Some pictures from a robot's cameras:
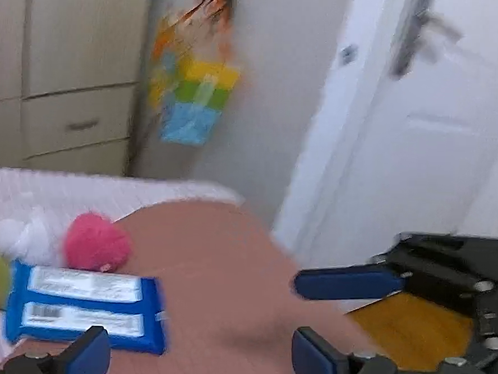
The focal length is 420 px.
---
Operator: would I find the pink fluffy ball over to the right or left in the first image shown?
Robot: left
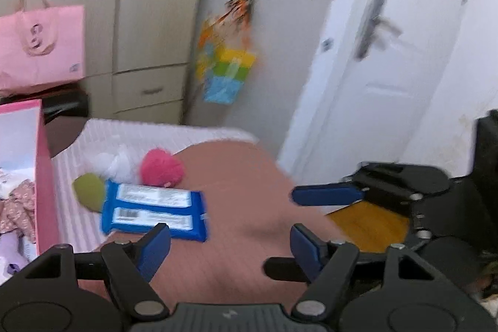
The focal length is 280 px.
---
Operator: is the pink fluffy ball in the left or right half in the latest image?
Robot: left
